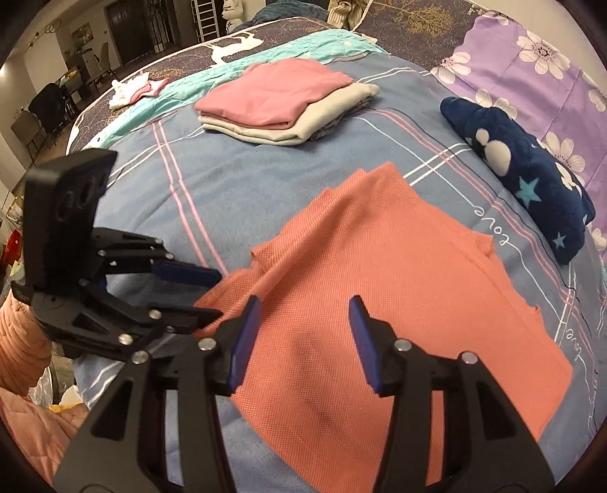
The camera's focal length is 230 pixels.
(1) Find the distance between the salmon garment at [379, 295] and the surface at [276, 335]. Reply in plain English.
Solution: Just about 8.7 centimeters.
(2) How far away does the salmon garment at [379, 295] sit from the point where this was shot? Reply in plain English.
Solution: Approximately 17.9 centimeters.
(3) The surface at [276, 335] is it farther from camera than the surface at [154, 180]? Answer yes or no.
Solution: No
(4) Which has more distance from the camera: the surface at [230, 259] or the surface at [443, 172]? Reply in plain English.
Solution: I think the surface at [443, 172].
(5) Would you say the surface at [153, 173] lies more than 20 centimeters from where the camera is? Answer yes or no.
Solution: Yes
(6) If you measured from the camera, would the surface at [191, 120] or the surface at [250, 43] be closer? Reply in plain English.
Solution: The surface at [191, 120] is closer.
